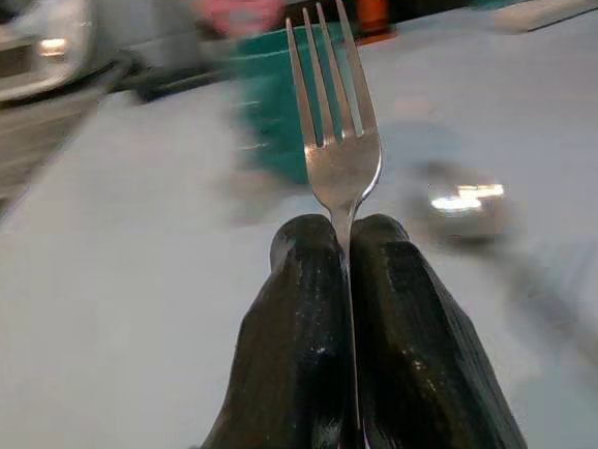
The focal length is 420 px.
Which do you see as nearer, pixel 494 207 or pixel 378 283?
pixel 378 283

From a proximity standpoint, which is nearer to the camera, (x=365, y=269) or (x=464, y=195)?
(x=365, y=269)

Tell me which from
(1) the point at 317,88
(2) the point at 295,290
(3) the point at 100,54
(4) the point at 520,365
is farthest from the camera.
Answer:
(3) the point at 100,54

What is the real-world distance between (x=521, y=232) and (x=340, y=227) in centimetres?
14.2

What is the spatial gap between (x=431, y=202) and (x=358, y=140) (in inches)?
5.21

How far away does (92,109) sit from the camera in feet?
2.09

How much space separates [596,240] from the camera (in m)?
0.19

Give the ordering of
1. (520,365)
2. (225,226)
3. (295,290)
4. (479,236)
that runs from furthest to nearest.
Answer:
(225,226) > (479,236) > (520,365) > (295,290)

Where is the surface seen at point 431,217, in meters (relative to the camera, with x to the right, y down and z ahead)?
(0.070, -0.004, 0.224)

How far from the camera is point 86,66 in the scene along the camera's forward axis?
0.78 m

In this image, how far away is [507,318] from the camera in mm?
168

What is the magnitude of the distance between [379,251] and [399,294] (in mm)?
12

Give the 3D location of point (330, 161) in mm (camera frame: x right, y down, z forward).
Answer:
(9, -17, 115)

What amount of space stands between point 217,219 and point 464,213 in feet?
0.49

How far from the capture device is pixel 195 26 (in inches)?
25.97

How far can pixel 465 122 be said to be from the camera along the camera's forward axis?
32.3 cm

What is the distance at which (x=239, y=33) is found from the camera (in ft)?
2.03

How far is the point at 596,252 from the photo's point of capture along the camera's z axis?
187mm

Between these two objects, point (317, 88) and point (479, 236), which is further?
point (479, 236)

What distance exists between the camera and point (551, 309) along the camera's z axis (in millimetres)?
167

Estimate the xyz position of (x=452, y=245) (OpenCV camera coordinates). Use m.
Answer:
(0.075, 0.010, 0.206)

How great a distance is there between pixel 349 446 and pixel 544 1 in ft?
2.04

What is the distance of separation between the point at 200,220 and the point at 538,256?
0.20 m
